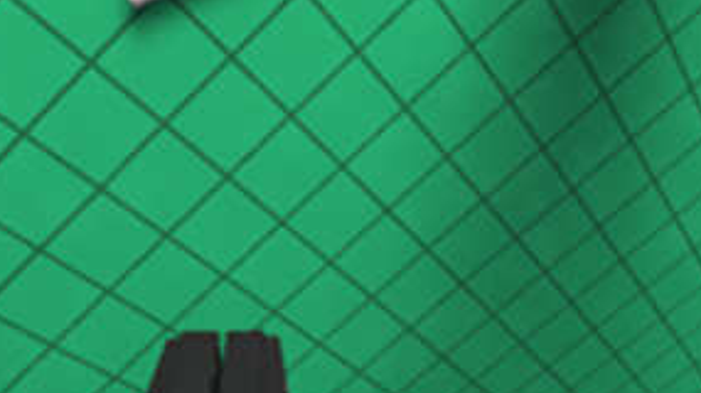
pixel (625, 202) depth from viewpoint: 37.9 cm.
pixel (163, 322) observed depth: 30.6 cm.
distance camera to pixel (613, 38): 32.2 cm.
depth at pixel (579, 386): 45.1 cm.
